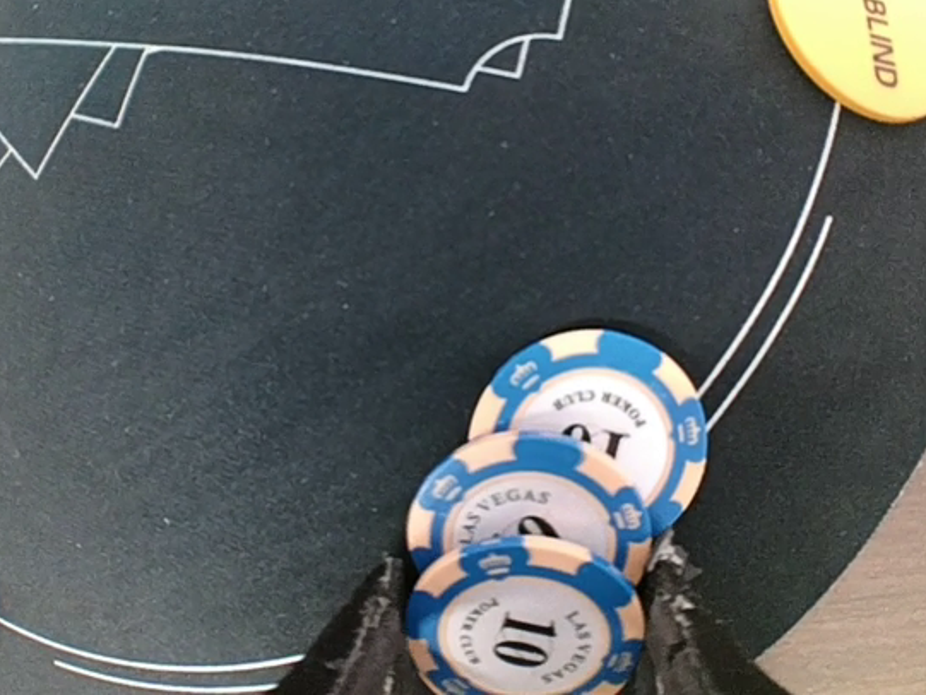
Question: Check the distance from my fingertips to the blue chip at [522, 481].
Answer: The gap is 0.026 m.

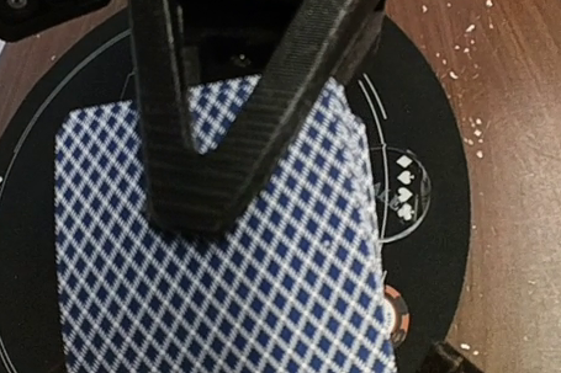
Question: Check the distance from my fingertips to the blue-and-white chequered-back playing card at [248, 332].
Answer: The gap is 0.032 m.

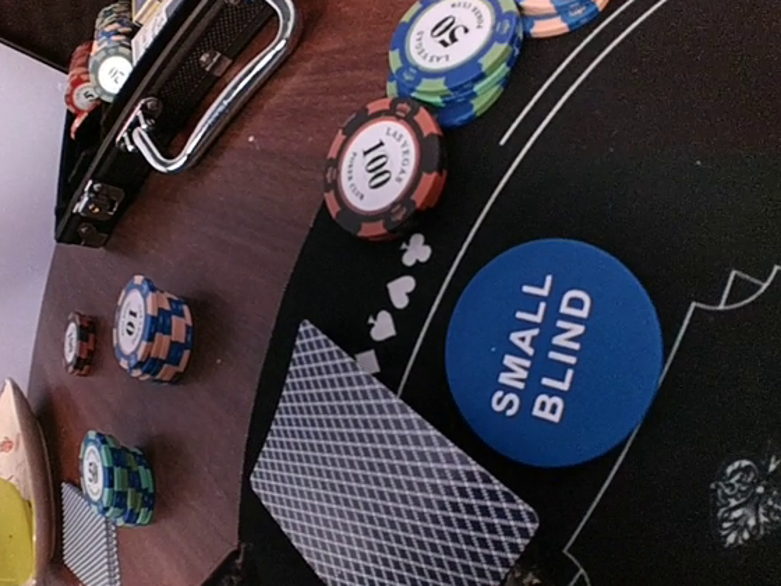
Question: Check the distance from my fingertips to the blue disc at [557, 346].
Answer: The gap is 0.061 m.

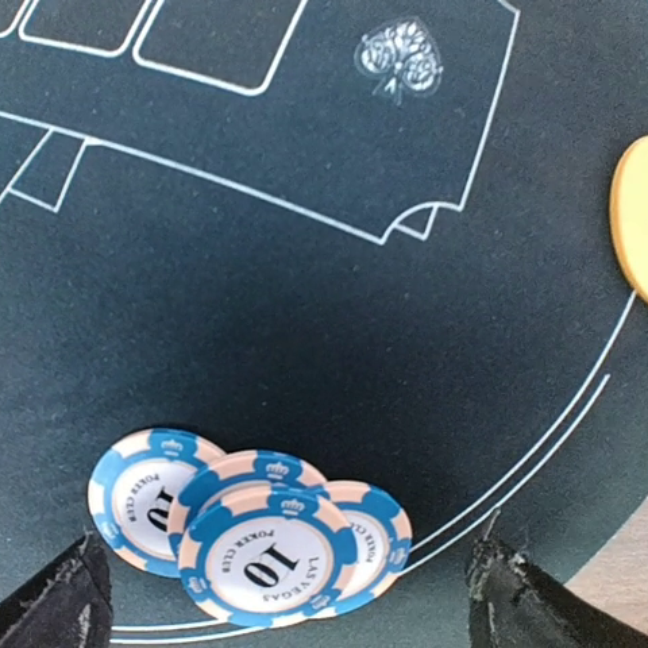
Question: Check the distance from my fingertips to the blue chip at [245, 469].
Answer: The gap is 0.025 m.

